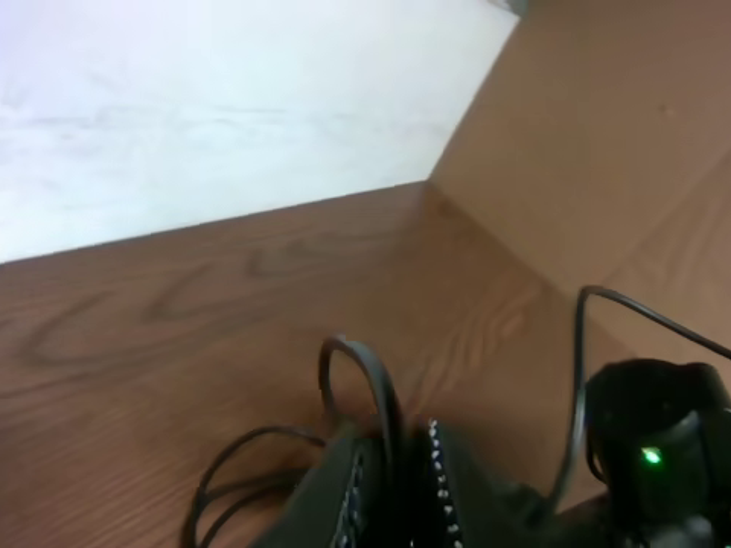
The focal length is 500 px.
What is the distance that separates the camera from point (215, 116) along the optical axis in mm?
523

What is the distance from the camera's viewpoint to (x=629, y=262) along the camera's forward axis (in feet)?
2.79

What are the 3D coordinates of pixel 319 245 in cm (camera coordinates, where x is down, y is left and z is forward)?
(-3.9, 6.3, 70.0)

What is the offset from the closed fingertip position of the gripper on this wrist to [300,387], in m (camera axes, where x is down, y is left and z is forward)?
(0.080, 0.069, 0.405)

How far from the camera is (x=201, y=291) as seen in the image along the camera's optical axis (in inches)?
21.20

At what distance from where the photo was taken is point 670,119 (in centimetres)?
76.0

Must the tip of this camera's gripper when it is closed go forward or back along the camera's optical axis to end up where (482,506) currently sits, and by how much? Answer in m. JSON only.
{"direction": "back", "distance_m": 0.034}

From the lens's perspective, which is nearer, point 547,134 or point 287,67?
point 287,67

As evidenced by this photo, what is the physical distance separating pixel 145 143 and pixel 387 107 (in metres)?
0.38

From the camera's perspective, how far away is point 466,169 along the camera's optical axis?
99.6 centimetres

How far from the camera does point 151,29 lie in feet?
1.36

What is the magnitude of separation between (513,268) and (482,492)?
90.8cm

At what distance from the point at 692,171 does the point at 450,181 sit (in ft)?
1.44

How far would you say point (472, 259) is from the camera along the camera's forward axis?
882 mm

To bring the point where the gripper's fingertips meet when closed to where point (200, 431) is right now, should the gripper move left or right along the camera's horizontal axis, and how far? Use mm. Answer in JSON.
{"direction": "left", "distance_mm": 142}

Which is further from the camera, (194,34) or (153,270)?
(153,270)

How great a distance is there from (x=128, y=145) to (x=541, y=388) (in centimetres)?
58.3

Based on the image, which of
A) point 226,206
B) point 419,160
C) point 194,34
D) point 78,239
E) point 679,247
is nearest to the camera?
point 194,34

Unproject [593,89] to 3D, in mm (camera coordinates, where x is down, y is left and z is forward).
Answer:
(-317, -390, 819)

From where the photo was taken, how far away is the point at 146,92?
1.472 feet

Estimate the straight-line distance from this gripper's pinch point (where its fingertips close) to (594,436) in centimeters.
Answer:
18.0

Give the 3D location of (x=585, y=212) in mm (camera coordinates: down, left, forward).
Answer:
(-112, -401, 875)

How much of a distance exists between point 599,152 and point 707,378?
0.70 m

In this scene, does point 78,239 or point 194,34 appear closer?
point 194,34

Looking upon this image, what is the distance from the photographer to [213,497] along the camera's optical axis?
38.6 centimetres

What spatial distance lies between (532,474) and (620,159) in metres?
0.56

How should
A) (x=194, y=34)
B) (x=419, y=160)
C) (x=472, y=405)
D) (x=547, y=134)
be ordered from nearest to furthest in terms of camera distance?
1. (x=194, y=34)
2. (x=472, y=405)
3. (x=547, y=134)
4. (x=419, y=160)
